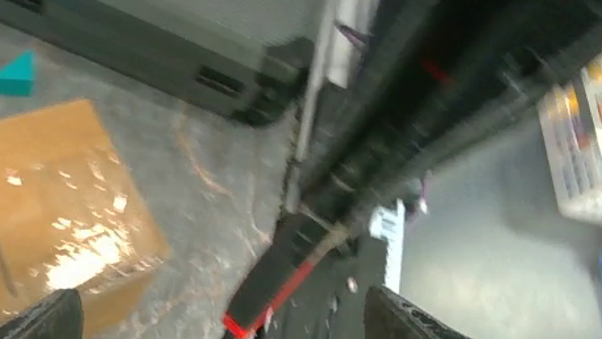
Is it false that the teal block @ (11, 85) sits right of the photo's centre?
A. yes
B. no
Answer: A
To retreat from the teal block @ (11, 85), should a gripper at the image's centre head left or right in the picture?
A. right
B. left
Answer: A
